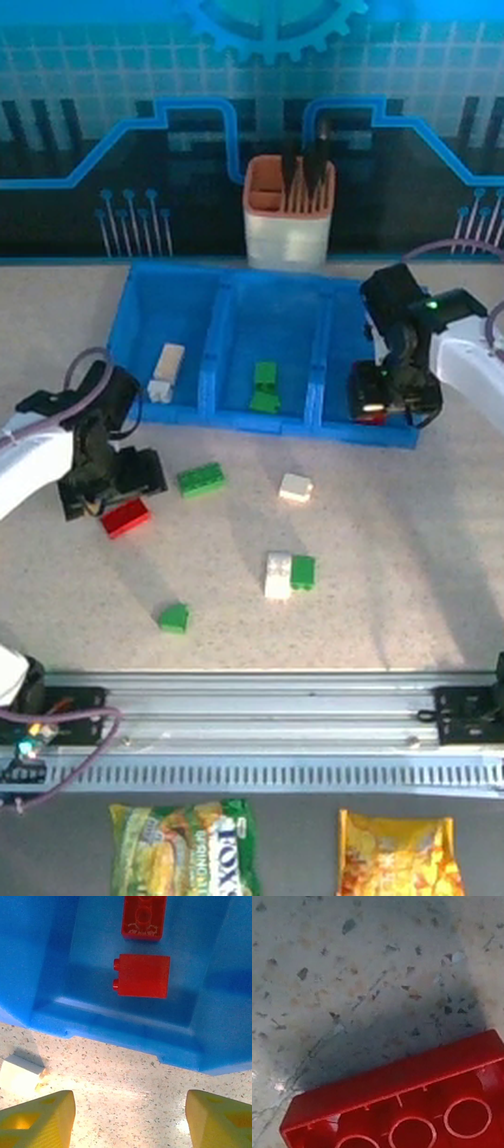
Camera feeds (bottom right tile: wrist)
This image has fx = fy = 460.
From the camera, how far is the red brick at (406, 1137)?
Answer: Around 128 mm.
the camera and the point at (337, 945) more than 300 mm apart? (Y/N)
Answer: N
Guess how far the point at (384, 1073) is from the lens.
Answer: Maybe 135 mm.
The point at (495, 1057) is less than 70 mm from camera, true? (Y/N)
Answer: N
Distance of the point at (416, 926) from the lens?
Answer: Close to 129 mm.
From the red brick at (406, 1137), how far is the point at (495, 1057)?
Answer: The distance is about 34 mm.
